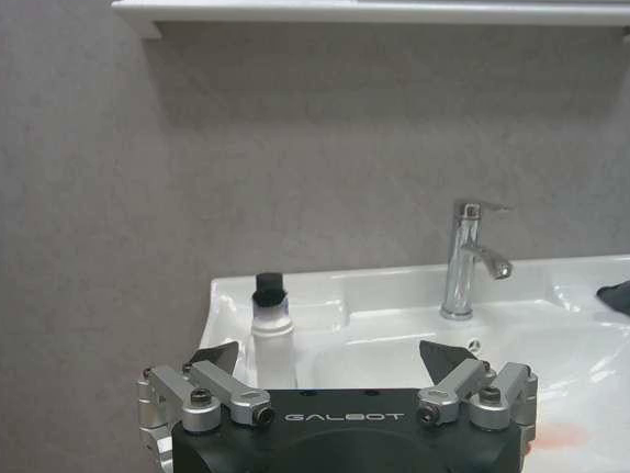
Say the depth of the spot at pixel <325, 246>.
[1] 0.727 m
[2] 0.489 m
[1] 0.727 m
Looking at this photo, is the spot at pixel <597, 216> or the spot at pixel <66, 103> farther from where the picture was taken?
[1] the spot at pixel <66, 103>
[2] the spot at pixel <597, 216>
[2] the spot at pixel <597, 216>
Depth estimate for the spot at pixel <324, 71>, please.
[1] 0.314 m
[2] 0.459 m
[3] 0.671 m
[3] 0.671 m
